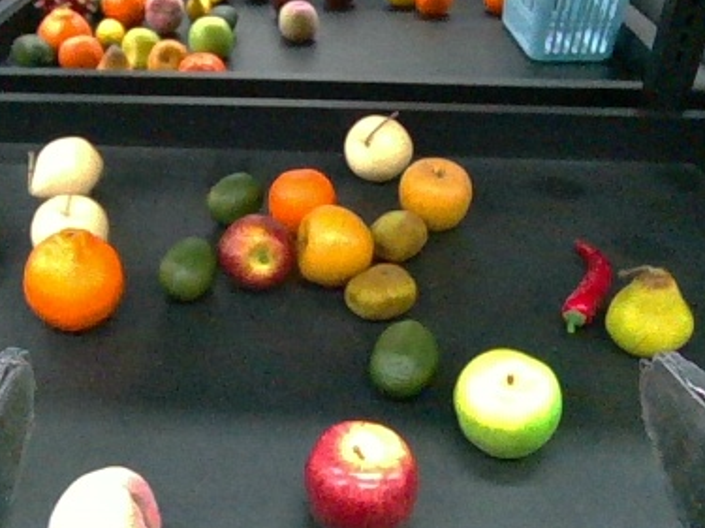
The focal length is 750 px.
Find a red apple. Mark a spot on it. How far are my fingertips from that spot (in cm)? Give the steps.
Where the fingertips would meet: pixel (329, 380), depth ≈ 10.0 cm
Red apple: pixel (360, 480), depth ≈ 51.3 cm
Ahead = object depth − fingertip depth = 51.3 − 10.0 = 41.3 cm
Right of the fingertips ≈ 5.3 cm
Down from the fingertips ≈ 16.1 cm
Distance = √(ahead² + right² + down²) = √(41.3² + 5.3² + 16.1²) = 44.6 cm
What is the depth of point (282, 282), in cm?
80.7
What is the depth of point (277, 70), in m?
1.367
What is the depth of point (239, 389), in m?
0.672
